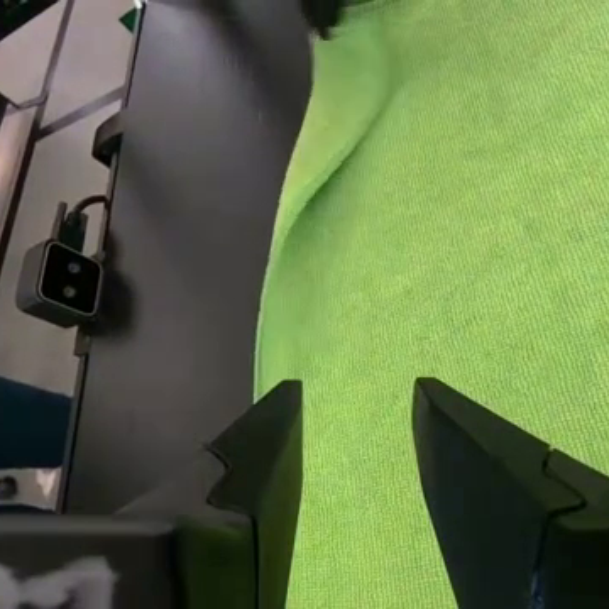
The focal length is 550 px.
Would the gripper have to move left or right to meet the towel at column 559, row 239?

Should be right.

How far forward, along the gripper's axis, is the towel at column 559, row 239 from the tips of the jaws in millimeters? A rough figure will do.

138 mm forward.

